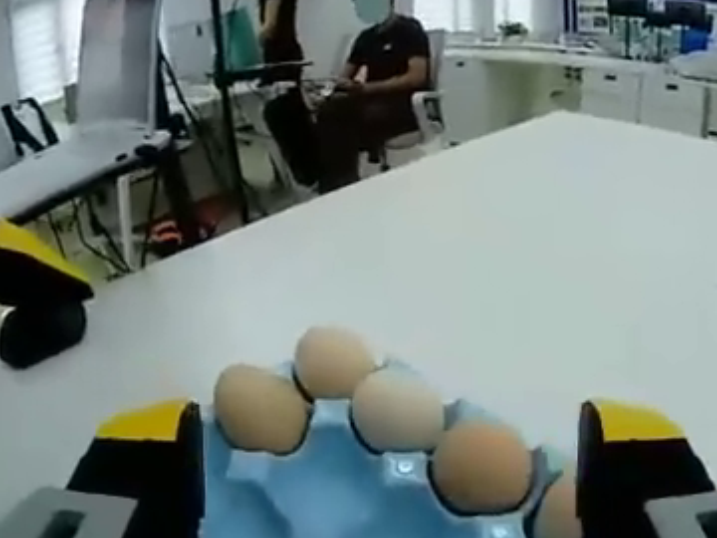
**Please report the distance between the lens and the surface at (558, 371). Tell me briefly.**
I'd estimate 23.9 centimeters.

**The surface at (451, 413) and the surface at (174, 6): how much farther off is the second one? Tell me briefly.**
The surface at (174, 6) is 318.8 centimeters farther back.

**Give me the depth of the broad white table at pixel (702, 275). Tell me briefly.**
28.6 centimeters, roughly.

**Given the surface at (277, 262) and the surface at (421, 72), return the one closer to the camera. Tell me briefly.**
The surface at (277, 262) is nearer.

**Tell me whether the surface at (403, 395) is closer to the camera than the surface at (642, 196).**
yes

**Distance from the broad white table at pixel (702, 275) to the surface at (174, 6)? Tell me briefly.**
Roughly 461.0 centimeters in a straight line.

